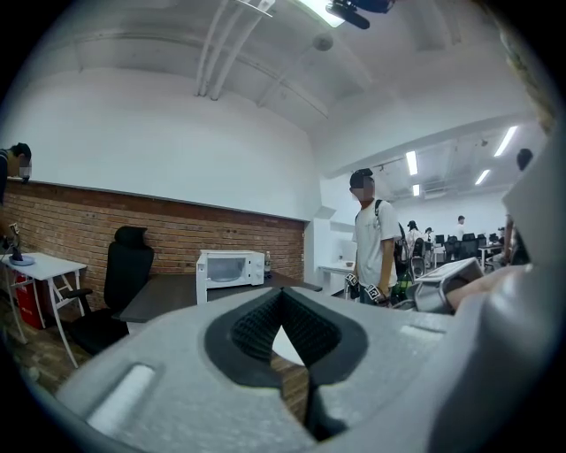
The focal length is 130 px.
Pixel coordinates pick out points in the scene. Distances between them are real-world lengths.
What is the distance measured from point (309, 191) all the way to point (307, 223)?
0.50 metres

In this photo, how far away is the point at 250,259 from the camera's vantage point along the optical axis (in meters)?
0.99

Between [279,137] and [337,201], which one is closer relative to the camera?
[279,137]

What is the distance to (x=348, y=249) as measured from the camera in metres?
2.78

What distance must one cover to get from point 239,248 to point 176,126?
4.883 ft

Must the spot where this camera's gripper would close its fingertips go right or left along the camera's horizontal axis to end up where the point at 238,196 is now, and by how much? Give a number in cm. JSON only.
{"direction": "left", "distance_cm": 46.2}

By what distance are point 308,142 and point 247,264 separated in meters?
2.27

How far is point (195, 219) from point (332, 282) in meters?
2.40

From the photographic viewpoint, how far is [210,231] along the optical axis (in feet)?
4.17

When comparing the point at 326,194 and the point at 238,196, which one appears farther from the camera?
the point at 326,194

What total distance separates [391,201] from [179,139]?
6.82 metres

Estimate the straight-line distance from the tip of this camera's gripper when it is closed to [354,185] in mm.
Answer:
1053

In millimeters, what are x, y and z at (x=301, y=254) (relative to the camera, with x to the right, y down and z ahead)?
(291, 450, 1954)

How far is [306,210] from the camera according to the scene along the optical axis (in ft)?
6.29

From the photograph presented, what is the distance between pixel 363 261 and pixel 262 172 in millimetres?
1412

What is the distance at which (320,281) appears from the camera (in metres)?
1.85

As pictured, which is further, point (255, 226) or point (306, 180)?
point (306, 180)

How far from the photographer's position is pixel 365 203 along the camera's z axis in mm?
945

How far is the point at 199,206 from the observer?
1229 mm

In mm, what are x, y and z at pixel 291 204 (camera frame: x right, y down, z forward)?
(130, -261, 1760)

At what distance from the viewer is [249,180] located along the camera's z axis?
1441mm

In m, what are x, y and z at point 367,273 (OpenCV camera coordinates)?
(0.630, 0.365, 0.850)

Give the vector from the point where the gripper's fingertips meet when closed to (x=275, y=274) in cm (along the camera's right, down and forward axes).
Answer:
(-7.2, 47.1, 122.4)

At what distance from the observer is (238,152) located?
4.535 feet

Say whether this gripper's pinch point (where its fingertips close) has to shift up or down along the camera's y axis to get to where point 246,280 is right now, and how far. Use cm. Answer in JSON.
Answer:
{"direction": "down", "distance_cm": 37.2}
